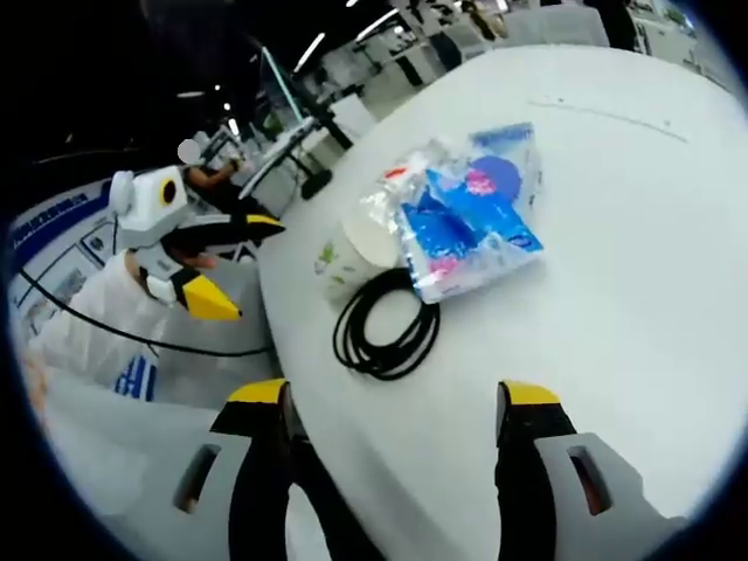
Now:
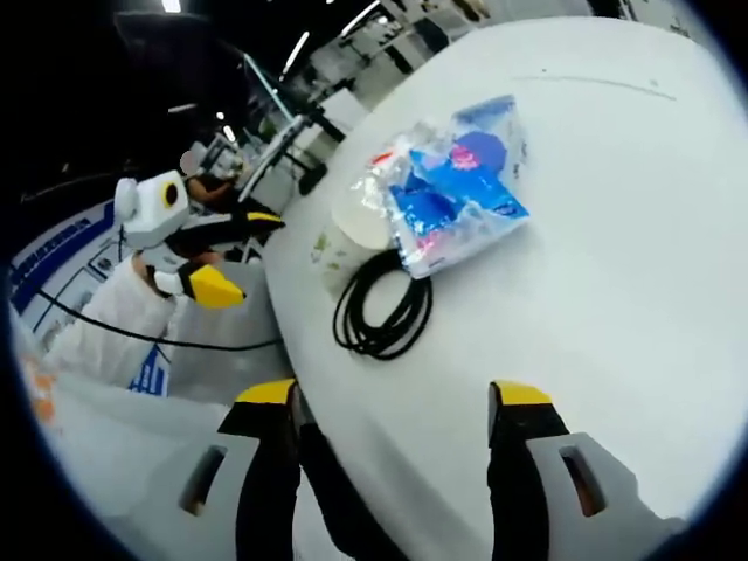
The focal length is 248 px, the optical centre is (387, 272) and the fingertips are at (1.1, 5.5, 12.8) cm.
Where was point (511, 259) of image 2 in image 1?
[523, 289]
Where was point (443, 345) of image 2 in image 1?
[449, 368]
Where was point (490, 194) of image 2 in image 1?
[505, 223]
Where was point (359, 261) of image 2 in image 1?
[365, 277]
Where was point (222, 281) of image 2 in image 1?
[217, 293]
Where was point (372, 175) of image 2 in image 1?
[383, 190]
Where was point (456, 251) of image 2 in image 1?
[470, 280]
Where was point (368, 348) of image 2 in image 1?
[370, 368]
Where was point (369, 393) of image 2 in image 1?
[367, 413]
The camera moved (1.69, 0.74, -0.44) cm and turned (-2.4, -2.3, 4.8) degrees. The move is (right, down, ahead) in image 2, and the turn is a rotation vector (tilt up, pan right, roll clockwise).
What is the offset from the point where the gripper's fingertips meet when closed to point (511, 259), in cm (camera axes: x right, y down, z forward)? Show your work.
Match in image 1: (523, 289)
Lens distortion: too large to triangulate
Depth by eye ≈ 17.6 cm
Right of the camera ≈ 9.6 cm
Down from the camera ≈ -1.0 cm
From the fingertips = (right, down, depth) - fingertips = (9.6, -1.0, 17.6) - (1.1, 5.5, 12.8) = (8.5, -6.5, 4.8) cm
Between the fingers? no
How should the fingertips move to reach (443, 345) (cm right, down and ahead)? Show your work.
Match in image 1: (449, 368)
Lens distortion: too large to triangulate
Depth by eye ≈ 18.1 cm
Right of the camera ≈ 4.3 cm
Down from the camera ≈ 5.6 cm
From the fingertips = (right, down, depth) - fingertips = (4.3, 5.6, 18.1) - (1.1, 5.5, 12.8) = (3.2, 0.1, 5.3) cm
Between the fingers? no
